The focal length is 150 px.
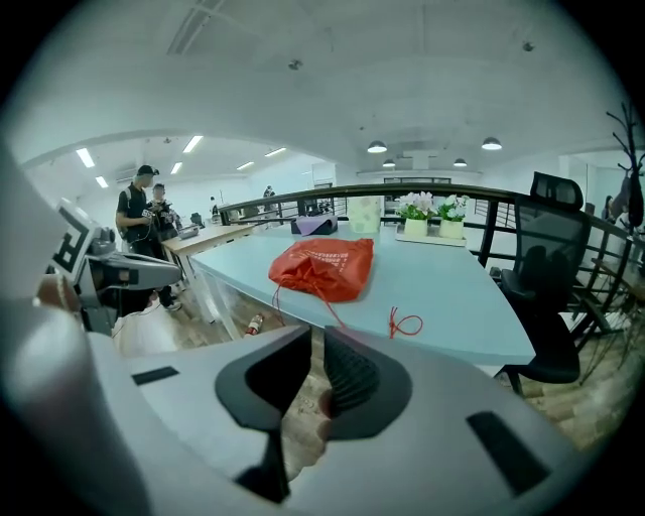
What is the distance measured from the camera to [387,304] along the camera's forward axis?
0.268m

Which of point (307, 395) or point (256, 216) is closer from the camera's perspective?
point (307, 395)

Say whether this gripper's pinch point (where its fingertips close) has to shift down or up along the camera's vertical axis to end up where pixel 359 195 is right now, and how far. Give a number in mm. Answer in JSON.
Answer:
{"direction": "up", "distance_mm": 457}

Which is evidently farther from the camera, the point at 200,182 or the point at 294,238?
the point at 200,182

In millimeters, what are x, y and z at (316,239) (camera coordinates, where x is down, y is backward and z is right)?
(-49, -505, -13)

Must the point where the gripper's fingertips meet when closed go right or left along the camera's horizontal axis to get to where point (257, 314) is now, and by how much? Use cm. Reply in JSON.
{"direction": "left", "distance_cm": 54.9}

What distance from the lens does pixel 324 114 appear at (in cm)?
289.4

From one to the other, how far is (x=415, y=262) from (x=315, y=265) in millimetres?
325

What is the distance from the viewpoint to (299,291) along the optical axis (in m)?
0.331

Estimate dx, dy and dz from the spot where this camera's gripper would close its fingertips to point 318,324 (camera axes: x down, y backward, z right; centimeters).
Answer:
(7.9, -16.4, 0.3)

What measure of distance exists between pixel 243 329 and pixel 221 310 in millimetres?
447

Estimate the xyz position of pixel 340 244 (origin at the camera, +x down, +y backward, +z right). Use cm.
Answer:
(-3.0, -46.7, 6.0)

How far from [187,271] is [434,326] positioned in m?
1.509

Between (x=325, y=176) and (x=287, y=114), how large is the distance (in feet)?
9.837

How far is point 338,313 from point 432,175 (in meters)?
6.773

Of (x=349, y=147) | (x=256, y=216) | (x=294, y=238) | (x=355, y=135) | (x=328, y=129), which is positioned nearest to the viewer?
(x=294, y=238)

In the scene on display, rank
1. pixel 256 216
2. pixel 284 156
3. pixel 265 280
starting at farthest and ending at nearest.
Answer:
pixel 284 156
pixel 256 216
pixel 265 280

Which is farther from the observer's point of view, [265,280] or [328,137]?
[328,137]

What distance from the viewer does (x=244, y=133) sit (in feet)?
6.317

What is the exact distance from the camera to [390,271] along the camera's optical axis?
38.8 centimetres

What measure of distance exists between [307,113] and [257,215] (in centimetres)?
249.4

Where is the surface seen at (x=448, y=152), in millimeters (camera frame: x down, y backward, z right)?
(-3535, -3751, 4460)

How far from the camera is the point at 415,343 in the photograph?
18.4 cm

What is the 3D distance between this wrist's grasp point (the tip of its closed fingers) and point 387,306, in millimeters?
211

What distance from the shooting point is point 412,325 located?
0.700 ft

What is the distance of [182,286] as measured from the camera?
183.5cm

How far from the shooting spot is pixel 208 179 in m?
4.945
